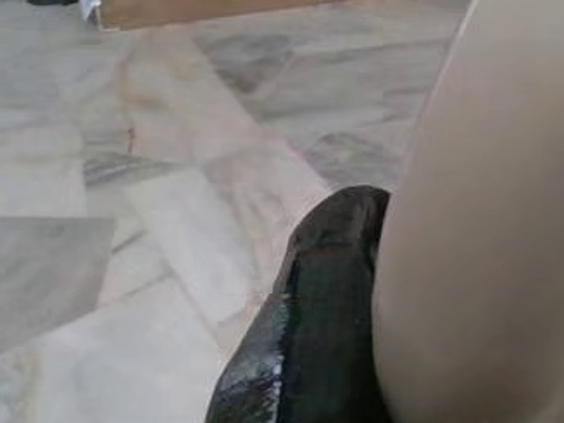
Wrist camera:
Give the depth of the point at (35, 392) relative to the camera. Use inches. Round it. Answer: 37
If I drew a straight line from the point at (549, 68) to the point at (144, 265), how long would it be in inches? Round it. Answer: 41
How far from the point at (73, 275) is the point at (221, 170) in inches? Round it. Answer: 12
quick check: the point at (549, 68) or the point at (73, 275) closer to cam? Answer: point at (549, 68)
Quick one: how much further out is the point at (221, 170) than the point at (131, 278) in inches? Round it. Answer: 7
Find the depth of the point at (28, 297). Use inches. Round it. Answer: 42
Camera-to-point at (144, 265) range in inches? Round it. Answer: 43
